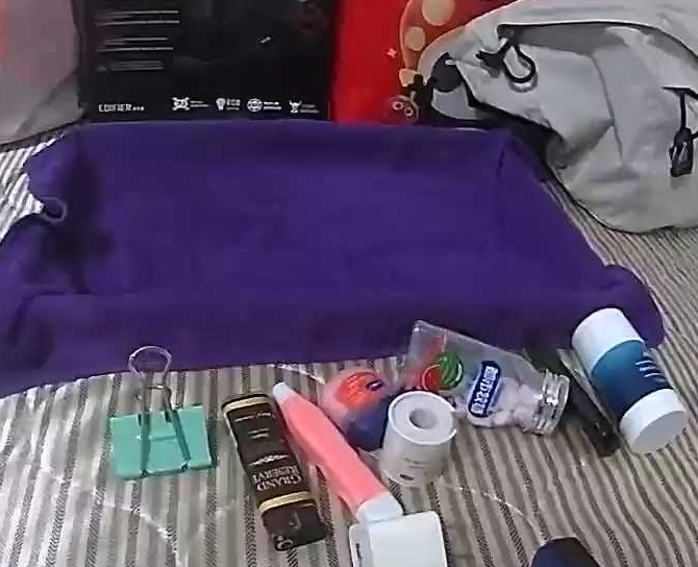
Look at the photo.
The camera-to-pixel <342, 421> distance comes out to 27.9 cm.
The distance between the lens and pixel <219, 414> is 28.9 cm.
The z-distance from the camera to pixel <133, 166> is 43.4 cm.
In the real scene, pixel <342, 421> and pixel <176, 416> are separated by 7.3 cm, point to point.
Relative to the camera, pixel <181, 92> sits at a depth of 51.7 cm.
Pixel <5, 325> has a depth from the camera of 26.4 cm.
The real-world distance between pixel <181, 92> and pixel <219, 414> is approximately 33.2 cm.
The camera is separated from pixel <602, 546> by 25.3 cm.
